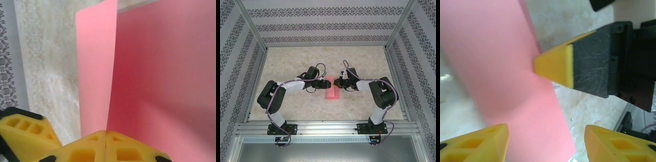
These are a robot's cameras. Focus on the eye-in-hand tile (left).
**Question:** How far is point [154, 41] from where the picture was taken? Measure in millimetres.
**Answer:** 102 millimetres

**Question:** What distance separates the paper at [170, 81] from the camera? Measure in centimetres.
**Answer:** 9.8 centimetres

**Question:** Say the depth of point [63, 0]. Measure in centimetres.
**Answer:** 20.4 centimetres

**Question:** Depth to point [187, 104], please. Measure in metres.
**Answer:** 0.091 metres

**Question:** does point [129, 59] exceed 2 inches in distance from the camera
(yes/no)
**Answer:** Yes

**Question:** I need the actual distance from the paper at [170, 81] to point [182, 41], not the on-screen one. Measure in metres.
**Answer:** 0.025 metres

